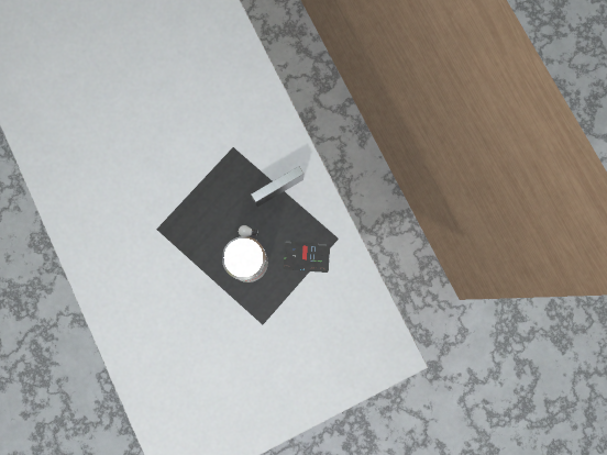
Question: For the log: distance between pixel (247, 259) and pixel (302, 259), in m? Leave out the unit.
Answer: 0.145

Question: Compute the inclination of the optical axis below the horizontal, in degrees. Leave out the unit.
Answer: 82

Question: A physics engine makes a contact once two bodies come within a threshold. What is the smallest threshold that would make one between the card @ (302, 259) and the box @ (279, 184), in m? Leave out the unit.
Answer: 0.085

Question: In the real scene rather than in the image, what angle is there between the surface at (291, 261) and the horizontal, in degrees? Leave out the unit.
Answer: 0

